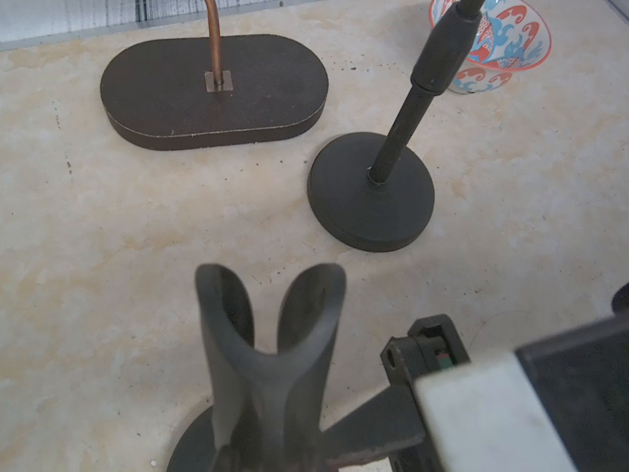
Question: Between the point at (112, 407) and the point at (394, 169), which is further from where the shot was taken?
Answer: Looks like the point at (394, 169).

Question: How do the point at (371, 65) and the point at (5, 322) compare, which is closer to the camera?
Answer: Looks like the point at (5, 322).

Question: Determine whether the point at (440, 172) is located at a distance greater than 800 mm from the camera. True or false?
Answer: False.

Question: Guess how far the point at (537, 33) is from the lens. I need it in mm.
Answer: It's about 409 mm away.

Question: How far does the point at (371, 65) sit from the point at (440, 172)? I need it in mm.
Answer: The distance is about 141 mm.

Question: Work out how far the point at (321, 130) is from the camera's viewpoint. I need it in mm.
Answer: Close to 361 mm.

